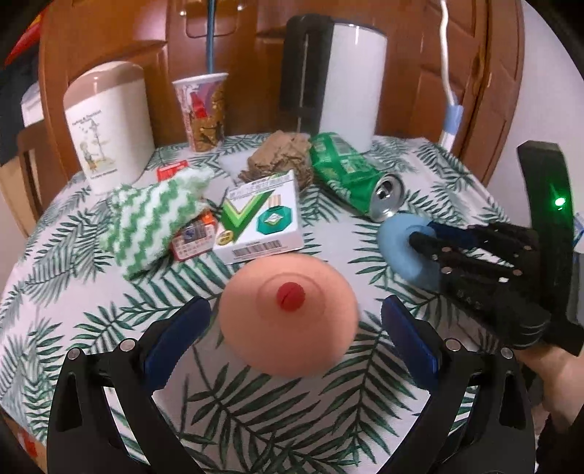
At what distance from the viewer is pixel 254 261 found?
16.3cm

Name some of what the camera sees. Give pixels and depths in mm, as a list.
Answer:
- peach lid [292, 310]: 136 mm

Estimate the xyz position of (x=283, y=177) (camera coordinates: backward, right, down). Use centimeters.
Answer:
(-19.4, -0.6, -5.4)

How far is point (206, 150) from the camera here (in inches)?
12.73

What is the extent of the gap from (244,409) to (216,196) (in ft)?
0.688

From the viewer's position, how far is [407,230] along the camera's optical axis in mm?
197

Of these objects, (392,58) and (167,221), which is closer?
(167,221)

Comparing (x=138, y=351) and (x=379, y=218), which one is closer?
(x=138, y=351)

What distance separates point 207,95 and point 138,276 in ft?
0.837

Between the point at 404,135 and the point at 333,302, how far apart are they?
1.748ft

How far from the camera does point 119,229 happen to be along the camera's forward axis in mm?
131

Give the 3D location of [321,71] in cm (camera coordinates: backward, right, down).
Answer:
(-25.4, 4.5, -23.8)

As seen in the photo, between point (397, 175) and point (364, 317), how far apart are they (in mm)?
144

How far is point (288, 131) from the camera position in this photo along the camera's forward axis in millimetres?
412

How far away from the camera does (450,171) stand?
1.047 ft

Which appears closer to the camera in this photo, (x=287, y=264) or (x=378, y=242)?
(x=287, y=264)

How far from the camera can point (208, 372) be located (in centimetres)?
11.4

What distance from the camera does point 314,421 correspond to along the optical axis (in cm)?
9.6
